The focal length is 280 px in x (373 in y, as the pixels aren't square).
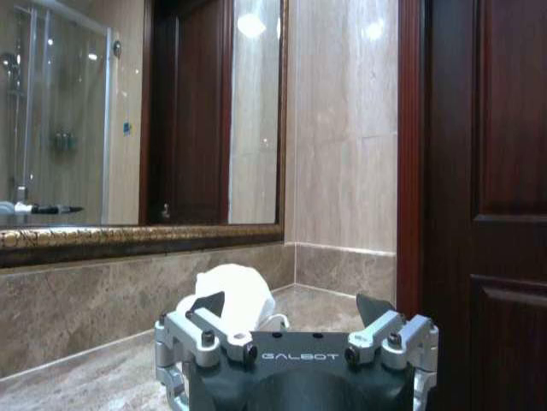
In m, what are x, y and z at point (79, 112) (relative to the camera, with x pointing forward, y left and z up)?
(2.066, 1.464, 0.541)

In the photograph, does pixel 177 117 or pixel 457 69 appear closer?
pixel 457 69

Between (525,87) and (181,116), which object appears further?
(181,116)

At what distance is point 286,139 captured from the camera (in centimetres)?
110.3

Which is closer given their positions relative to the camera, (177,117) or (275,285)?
(275,285)

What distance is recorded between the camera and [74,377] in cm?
44.8

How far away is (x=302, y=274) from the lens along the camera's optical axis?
1061 mm

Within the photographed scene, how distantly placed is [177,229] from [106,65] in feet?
6.142

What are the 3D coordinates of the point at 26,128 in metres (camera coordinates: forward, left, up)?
(1.651, 1.484, 0.363)

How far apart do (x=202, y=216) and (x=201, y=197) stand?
8.6 cm

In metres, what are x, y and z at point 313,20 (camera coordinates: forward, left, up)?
(1.097, -0.150, 0.560)

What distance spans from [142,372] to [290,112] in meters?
0.865

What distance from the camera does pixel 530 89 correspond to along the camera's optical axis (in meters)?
0.779

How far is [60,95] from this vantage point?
6.619 ft

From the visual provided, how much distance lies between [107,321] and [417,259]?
813 mm

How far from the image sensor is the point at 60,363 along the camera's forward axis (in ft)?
1.576

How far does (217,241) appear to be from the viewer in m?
0.769

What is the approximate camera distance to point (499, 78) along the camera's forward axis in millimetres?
820

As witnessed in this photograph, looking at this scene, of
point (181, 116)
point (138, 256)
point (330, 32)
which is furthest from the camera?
point (181, 116)

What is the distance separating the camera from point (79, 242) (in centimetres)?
50.1

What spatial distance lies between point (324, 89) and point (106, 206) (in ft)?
5.604

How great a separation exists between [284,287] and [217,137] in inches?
30.79

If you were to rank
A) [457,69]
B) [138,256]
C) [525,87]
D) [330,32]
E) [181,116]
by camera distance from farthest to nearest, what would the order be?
[181,116]
[330,32]
[457,69]
[525,87]
[138,256]
